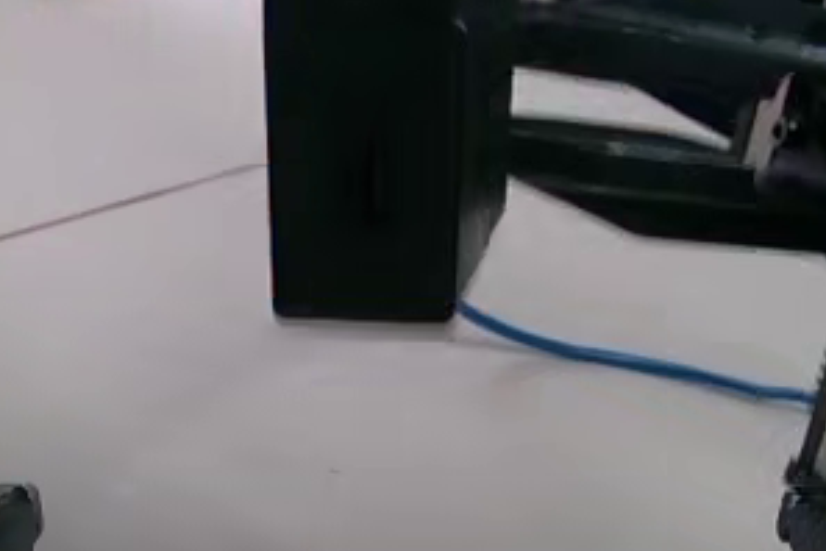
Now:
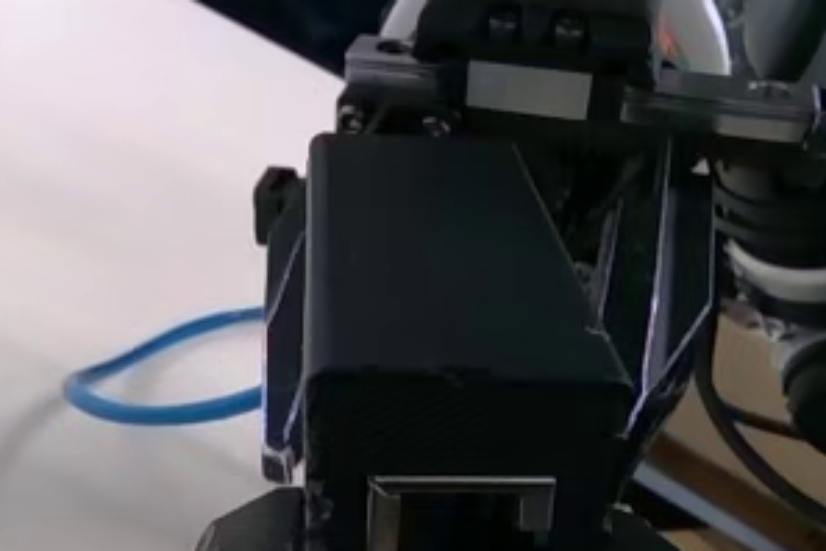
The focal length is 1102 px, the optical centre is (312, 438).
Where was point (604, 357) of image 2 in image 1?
on the gripper
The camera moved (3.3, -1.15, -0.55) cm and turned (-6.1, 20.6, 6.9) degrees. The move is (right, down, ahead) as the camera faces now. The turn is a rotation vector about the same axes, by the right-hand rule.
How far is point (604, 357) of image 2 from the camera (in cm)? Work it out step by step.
Match in image 1: it moves with the camera, so can't triangulate
Depth by eye ≈ 7.3 cm
